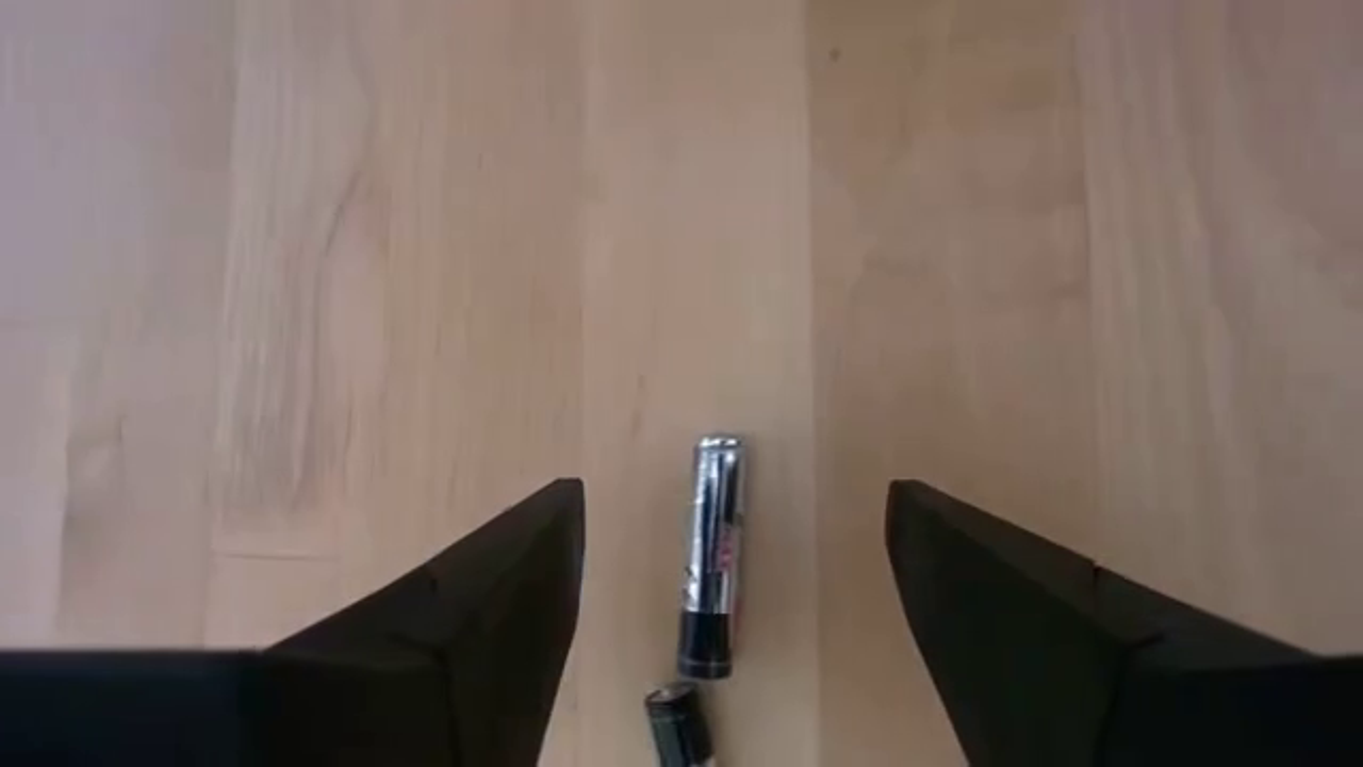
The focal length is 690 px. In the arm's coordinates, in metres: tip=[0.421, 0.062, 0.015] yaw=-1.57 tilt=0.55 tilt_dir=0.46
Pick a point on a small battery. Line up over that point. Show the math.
Small battery: at (720, 454)
Where the gripper would land: (770, 507)
Gap right in the picture ≈ -0.009 m
Gap up in the picture ≈ 0.010 m
Picture right, in the arm's axes = (cos(yaw), sin(yaw)) = (cos(-1.57), sin(-1.57)) = (0.001, -1.000)
Picture up, in the arm's axes = (-sin(yaw), cos(yaw)) = (1.000, 0.001)
Move = gap right · picture right + gap up · picture up = -0.009 · (0.001, -1.000) + 0.010 · (1.000, 0.001) = (0.010, 0.009) m
Goal = tip + move = (0.421, 0.062) + (0.010, 0.009) = (0.431, 0.071) m
Length of the move = √(0.010² + 0.009²) = 0.013 m
Lined up before the move (within 0.02 m)? 0.013 < 0.02, so yes
